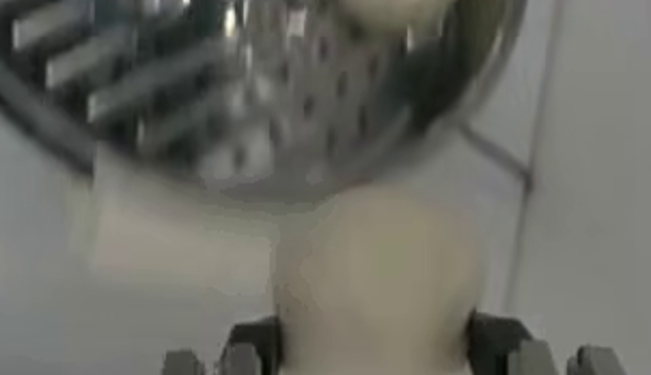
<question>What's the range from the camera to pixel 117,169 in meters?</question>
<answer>0.296</answer>
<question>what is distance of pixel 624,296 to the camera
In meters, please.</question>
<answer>0.497</answer>
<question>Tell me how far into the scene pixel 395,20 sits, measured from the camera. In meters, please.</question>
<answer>0.393</answer>
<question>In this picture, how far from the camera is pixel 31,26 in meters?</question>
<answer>0.334</answer>
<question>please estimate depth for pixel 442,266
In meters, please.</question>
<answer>0.232</answer>
